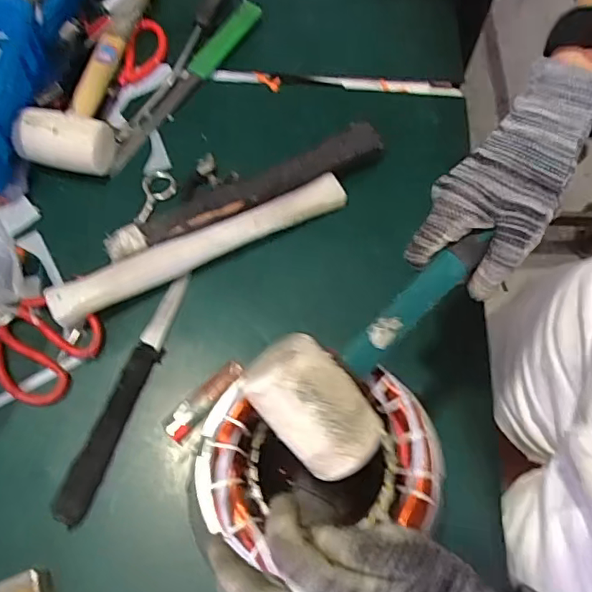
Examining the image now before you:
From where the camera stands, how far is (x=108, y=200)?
1.836 feet

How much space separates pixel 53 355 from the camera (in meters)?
0.51

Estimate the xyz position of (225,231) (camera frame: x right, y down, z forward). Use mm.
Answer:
(-67, -61, 524)

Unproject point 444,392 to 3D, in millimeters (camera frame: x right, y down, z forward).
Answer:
(138, 90, 511)

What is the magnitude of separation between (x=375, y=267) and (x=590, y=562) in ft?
1.00

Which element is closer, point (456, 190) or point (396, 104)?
point (456, 190)

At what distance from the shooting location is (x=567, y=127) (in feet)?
1.03

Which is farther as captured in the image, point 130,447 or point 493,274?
point 130,447

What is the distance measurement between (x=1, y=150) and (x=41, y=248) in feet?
0.33

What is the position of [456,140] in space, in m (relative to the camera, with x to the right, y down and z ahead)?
(0.172, -0.167, 0.592)

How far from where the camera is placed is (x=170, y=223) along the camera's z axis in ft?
1.76

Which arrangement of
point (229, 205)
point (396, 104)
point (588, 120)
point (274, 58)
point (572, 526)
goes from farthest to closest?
1. point (274, 58)
2. point (396, 104)
3. point (229, 205)
4. point (572, 526)
5. point (588, 120)

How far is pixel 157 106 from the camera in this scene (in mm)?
609

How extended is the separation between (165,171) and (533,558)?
50.4 centimetres

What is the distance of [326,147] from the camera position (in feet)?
1.83

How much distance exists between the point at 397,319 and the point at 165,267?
0.27 metres

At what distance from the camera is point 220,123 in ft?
1.95

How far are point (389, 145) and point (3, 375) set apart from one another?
433 millimetres

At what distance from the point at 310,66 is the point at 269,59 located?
0.177ft

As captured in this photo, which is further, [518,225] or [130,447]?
[130,447]

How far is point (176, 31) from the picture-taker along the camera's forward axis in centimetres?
66.6

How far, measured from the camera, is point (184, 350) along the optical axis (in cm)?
50.8

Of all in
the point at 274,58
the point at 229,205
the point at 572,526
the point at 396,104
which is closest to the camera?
the point at 572,526
